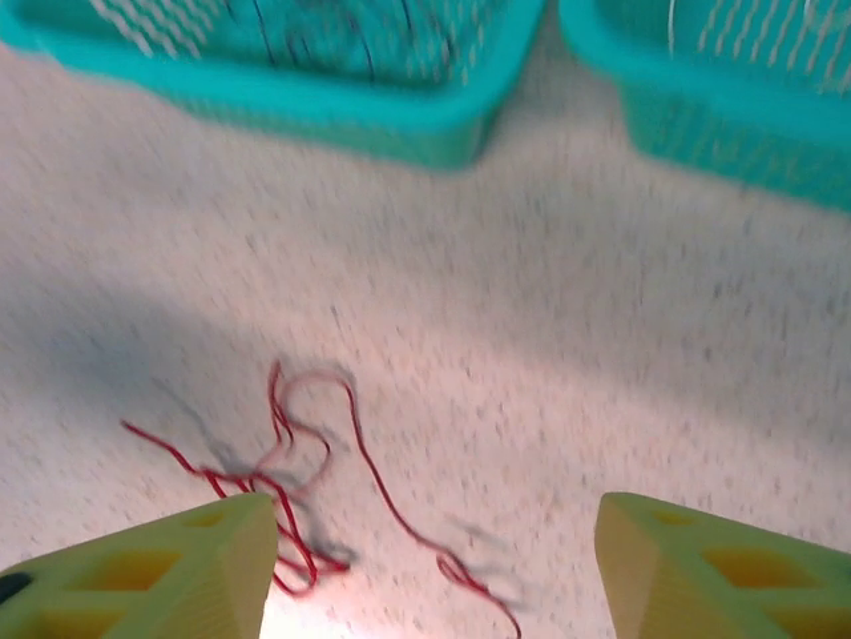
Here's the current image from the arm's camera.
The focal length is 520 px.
The left-right offset of the teal basket seen at (406, 80) with respect to the end effector is 1.5 centimeters to the left.
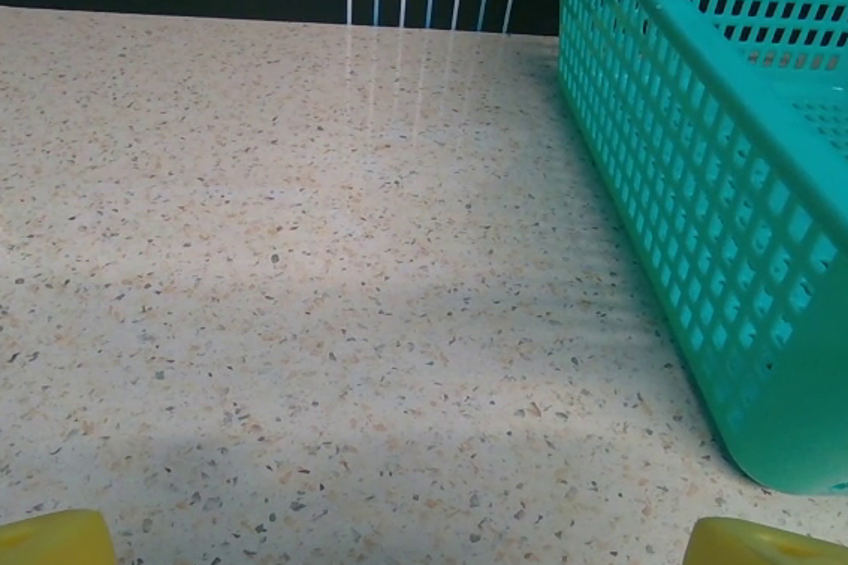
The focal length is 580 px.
The left-right offset of the teal basket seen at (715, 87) with respect to the end effector is 8.0 centimeters to the right.
